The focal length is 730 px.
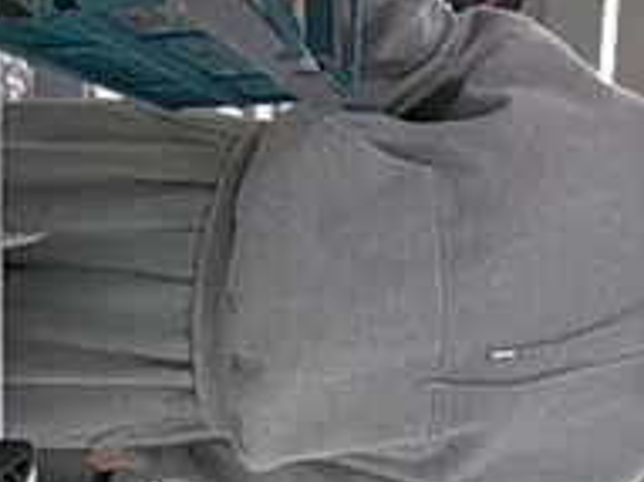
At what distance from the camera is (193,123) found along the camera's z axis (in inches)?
28.94

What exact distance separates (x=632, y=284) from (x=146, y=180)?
466 mm

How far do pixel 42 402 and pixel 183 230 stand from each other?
0.23 metres

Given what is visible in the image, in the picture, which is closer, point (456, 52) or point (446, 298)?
point (446, 298)

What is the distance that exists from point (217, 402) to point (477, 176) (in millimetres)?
316

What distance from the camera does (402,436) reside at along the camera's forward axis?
0.67 metres

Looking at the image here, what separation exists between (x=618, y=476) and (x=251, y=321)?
399mm

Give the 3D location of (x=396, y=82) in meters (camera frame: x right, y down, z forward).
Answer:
(0.075, -0.162, 0.746)

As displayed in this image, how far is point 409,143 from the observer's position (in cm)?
68.7

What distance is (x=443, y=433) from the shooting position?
0.67 meters

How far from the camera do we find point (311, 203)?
2.136 ft

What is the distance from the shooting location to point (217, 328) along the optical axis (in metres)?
0.66

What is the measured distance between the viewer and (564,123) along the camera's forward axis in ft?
2.24

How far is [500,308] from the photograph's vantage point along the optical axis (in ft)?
2.13

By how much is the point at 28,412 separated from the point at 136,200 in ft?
0.81

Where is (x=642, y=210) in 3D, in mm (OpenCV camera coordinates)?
(295, -28, 678)

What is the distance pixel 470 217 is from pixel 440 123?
0.442 feet

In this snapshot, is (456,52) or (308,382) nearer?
(308,382)

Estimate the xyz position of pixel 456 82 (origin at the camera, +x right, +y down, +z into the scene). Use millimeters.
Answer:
(138, -164, 754)

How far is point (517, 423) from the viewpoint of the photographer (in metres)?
0.67
